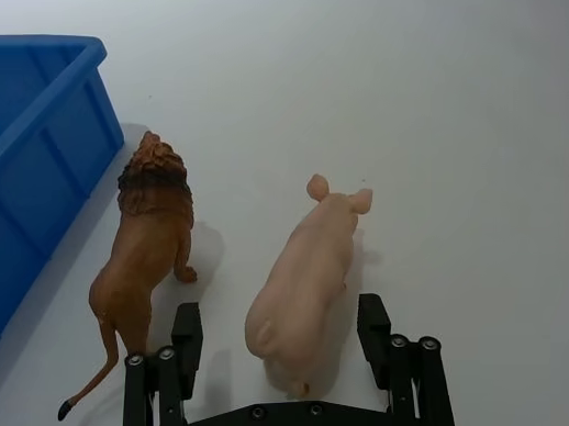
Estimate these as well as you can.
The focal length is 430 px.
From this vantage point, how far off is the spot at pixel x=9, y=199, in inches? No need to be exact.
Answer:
Its depth is about 8 inches.
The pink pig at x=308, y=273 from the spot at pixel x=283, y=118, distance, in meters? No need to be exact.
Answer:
Straight line: 0.16 meters.
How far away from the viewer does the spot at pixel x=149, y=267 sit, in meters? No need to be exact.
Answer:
Close to 0.17 meters.
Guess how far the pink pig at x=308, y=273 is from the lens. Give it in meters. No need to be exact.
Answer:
0.17 meters, roughly.
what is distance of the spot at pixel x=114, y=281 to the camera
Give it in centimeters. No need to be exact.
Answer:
It's 16 centimeters away.
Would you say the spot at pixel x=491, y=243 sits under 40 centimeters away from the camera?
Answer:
Yep.
